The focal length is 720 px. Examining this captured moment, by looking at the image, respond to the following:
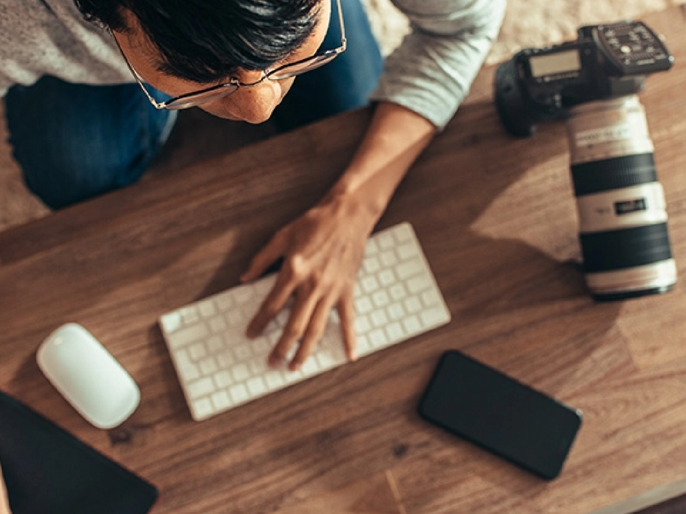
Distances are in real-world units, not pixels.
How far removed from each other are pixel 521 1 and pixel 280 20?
101 cm

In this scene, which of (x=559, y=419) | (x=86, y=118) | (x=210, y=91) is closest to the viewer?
(x=210, y=91)

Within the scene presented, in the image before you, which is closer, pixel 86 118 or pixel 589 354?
pixel 589 354

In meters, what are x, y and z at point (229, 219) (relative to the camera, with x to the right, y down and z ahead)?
(-0.13, -0.04, 0.83)

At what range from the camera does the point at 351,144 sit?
84 cm

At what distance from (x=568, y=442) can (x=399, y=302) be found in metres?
0.23

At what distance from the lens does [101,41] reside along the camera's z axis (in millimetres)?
746

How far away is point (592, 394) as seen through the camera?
77 cm

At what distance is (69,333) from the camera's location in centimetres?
79

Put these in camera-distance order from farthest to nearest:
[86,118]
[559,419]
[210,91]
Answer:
1. [86,118]
2. [559,419]
3. [210,91]

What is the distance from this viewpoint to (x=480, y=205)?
0.81 metres

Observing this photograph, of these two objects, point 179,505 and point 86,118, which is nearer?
point 179,505

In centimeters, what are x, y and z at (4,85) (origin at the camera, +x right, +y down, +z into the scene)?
(-35, -18, 77)

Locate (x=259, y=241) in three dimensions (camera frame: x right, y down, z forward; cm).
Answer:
(-9, -2, 82)

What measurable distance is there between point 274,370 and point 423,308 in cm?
18

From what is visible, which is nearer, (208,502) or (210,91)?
(210,91)

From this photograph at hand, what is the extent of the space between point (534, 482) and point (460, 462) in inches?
3.1

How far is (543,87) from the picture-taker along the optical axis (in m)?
0.73

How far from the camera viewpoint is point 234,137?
3.89ft

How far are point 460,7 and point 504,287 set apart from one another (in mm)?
312

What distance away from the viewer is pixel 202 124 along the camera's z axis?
3.93 feet

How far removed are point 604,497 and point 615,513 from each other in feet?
0.39

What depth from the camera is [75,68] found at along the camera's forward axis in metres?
0.80
